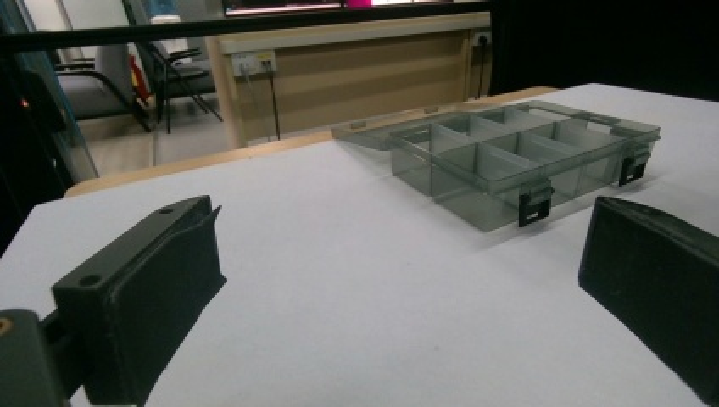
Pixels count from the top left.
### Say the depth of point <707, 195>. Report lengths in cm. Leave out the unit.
29.2

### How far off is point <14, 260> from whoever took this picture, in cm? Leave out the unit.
26.6

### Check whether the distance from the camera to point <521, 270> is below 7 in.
No

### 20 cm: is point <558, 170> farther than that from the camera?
Yes

